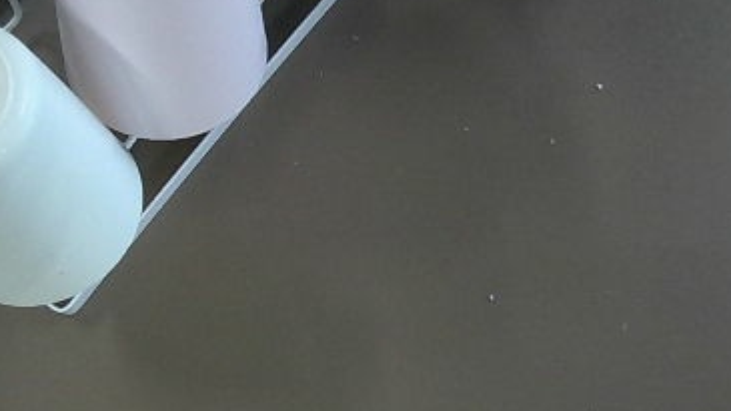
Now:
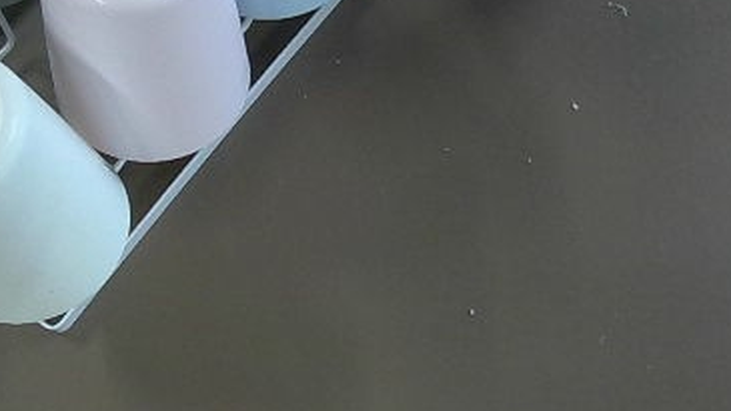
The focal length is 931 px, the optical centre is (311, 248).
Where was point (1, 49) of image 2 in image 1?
[8, 21]
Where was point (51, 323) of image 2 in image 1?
[59, 306]
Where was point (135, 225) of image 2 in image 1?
[146, 205]
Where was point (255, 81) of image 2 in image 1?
[271, 56]
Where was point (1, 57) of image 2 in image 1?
[9, 28]
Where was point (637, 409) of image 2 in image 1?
[659, 399]
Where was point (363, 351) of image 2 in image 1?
[379, 337]
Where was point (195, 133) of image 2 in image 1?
[209, 110]
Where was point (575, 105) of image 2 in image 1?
[599, 85]
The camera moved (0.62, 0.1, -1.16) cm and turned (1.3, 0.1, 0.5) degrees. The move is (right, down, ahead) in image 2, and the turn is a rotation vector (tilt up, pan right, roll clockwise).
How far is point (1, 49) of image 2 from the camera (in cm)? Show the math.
In image 1: (8, 21)
Lens distortion: small
With the camera's turn undone = (8, 21) rotated by (-1.3, -0.1, -0.5) degrees = (6, 46)
Disparity in x = 6 − 1 = 5 px, too small to triangulate
Depth ≈ 45.1 cm
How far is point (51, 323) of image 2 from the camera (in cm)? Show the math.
In image 1: (59, 306)
Lens distortion: small
With the camera's turn undone = (59, 306) rotated by (-1.3, -0.1, -0.5) degrees = (57, 329)
Disparity in x = 57 − 51 = 6 px, too small to triangulate
Depth ≈ 42.7 cm
